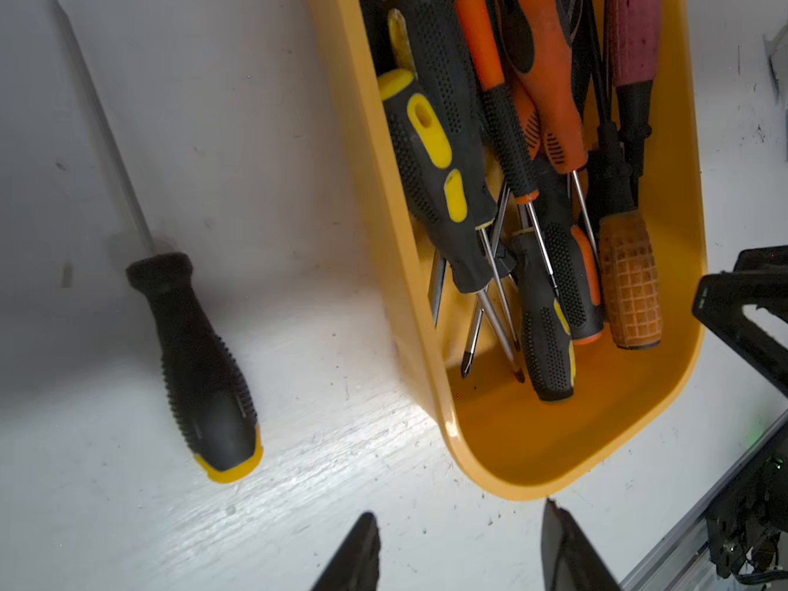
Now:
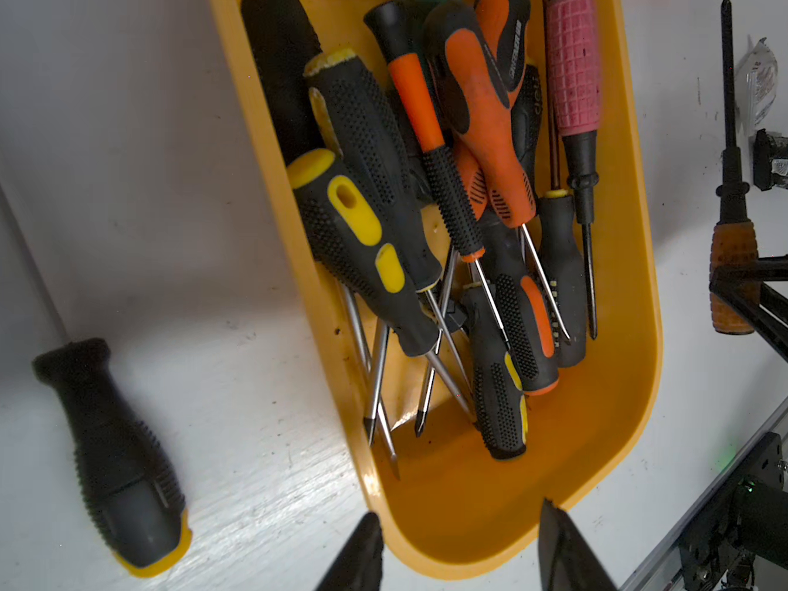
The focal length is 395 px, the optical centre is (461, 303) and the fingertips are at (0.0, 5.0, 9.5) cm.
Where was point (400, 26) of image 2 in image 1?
out of view
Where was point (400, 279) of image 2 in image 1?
[463, 210]
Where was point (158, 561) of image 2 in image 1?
[234, 468]
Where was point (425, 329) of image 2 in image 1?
[481, 265]
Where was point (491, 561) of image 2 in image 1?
[544, 485]
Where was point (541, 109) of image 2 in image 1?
[594, 59]
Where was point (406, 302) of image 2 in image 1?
[465, 236]
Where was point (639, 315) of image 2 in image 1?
[685, 274]
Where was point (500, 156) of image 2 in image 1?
[559, 97]
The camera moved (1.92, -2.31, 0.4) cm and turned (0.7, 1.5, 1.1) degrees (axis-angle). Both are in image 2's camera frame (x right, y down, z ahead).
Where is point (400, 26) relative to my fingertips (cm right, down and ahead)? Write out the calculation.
Same point in image 1: out of view, so can't triangulate
Depth ≈ 14.4 cm
Right of the camera ≈ -2.2 cm
Down from the camera ≈ -9.5 cm
Offset = (right, down, depth) − fingertips = (-2.2, -9.5, 14.4) − (0.0, 5.0, 9.5) = (-2.2, -14.5, 4.9) cm
Is that point where the fingertips would close? no
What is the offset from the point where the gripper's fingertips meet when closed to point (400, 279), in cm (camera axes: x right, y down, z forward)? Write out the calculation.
Same point in image 1: (463, 210)
Lens distortion: small
Without the rotation = (463, 210) rotated by (-0.7, -1.5, -1.1) degrees = (451, 215)
Parallax in y = 215 − 279 = -64 px
Pixels from centre = 215 − 303 = -88 px
Depth = (focal length × move down − pixels from centre × move ahead) / parallax = (395 × (-2.31) − (-88) × 0.4) / (-64) = (-912.45 − (-35.2)) / (-64) = -877.25 / (-64) = 13.7 cm
Right of the camera = (x − centre x) × depth / focal length = (400 − 461) × 13.7 / 395 = -2.1 cm
Down from the camera = (y − centre y) × depth / focal length = (279 − 303) × 13.7 / 395 = -0.8 cm
Offset = (right, down, depth) − fingertips = (-2.1, -0.8, 13.7) − (0.0, 5.0, 9.5) = (-2.1, -5.8, 4.2) cm
Is that point where the fingertips would close? no
